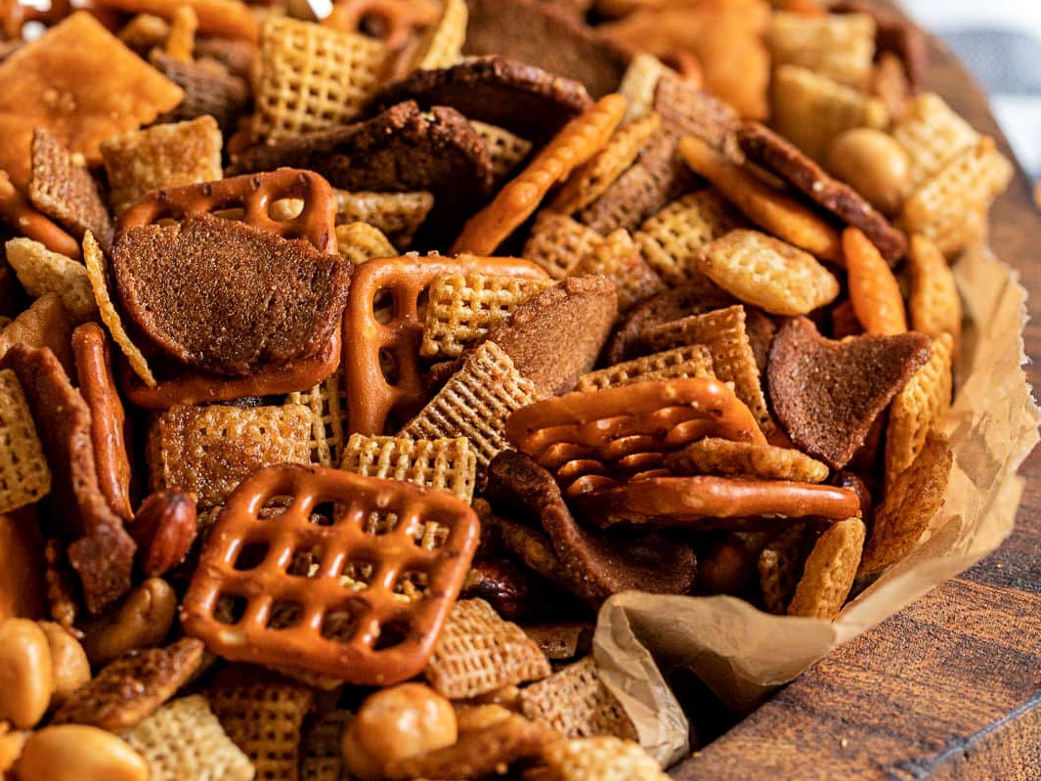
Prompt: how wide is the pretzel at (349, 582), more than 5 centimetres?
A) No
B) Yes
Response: A)

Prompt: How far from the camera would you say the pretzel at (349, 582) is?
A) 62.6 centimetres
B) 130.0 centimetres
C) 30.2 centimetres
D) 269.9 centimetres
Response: C)

